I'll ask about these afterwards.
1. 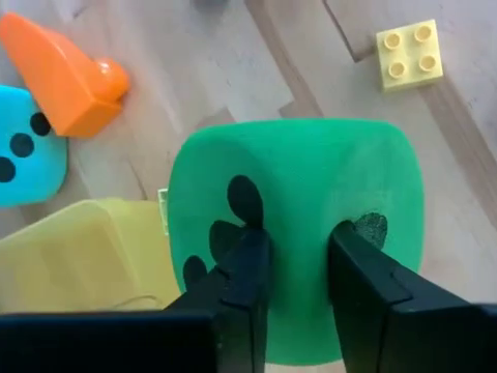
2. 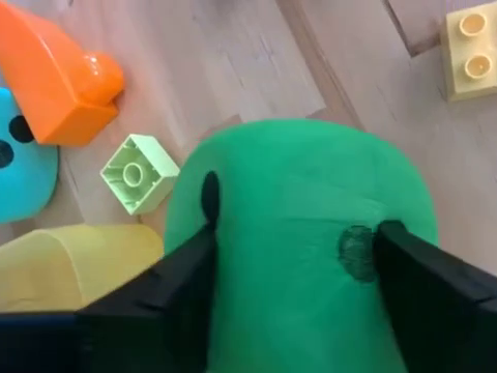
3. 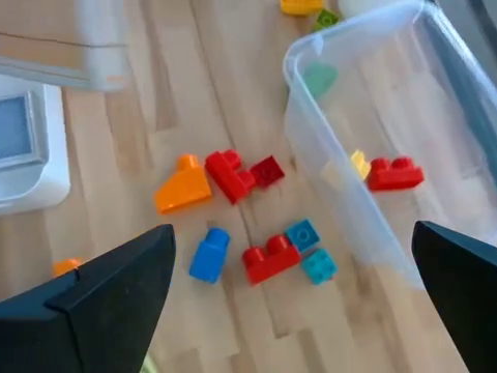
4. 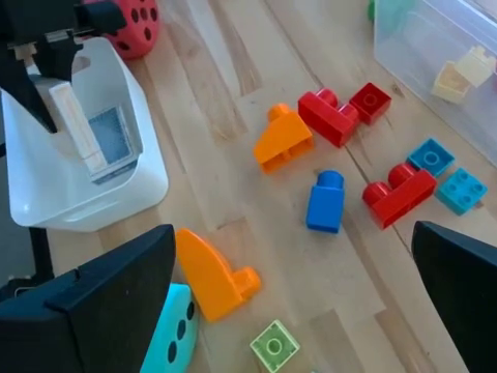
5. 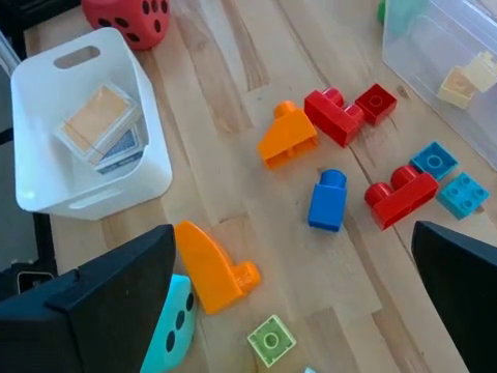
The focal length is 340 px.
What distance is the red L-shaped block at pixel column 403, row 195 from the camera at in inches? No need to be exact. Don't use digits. Twelve inches
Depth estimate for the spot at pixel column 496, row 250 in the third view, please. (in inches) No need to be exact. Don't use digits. Three inches
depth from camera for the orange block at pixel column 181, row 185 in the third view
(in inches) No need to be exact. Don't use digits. Sixteen inches
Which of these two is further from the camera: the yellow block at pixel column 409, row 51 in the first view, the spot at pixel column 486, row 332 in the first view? The yellow block at pixel column 409, row 51 in the first view
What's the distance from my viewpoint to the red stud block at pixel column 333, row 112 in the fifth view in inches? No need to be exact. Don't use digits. Fourteen inches
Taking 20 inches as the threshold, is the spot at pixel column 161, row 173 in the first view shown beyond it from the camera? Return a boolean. False
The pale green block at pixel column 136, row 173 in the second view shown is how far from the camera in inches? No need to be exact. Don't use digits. Seven inches
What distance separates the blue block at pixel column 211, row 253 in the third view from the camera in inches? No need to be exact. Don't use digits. Fifteen inches
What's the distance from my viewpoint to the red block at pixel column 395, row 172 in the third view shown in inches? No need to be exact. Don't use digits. Sixteen inches
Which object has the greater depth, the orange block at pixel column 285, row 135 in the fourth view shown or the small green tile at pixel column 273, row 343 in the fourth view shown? The orange block
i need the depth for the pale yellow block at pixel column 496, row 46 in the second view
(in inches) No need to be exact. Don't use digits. Four inches
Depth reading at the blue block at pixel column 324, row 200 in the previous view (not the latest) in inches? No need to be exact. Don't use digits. Thirteen inches
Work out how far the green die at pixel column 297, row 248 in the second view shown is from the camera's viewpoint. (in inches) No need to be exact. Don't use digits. Three inches
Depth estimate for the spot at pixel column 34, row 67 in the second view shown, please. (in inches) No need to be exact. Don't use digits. Seven inches
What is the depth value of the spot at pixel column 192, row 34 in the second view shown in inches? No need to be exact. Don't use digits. Six inches
